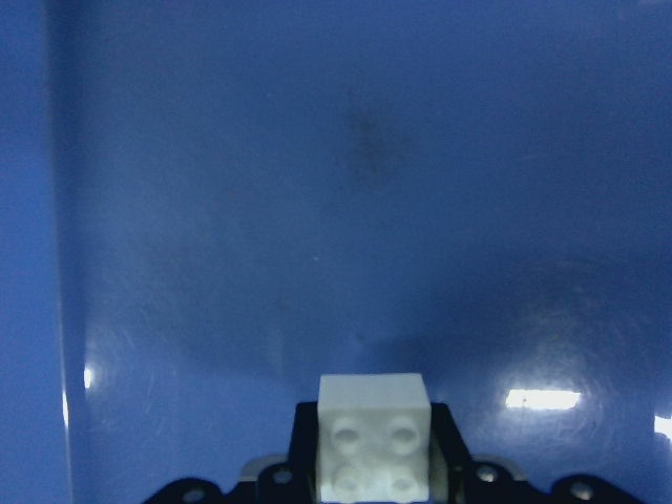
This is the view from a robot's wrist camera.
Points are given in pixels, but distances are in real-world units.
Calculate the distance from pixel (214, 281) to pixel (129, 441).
2.7 inches.

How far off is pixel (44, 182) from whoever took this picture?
6.7 inches.

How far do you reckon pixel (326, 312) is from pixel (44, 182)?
4.3 inches.

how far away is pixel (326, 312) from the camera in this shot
6.7 inches.

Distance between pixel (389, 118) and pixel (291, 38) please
1.6 inches.

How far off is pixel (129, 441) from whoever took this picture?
7.1 inches.

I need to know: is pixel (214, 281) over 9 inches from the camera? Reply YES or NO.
NO.

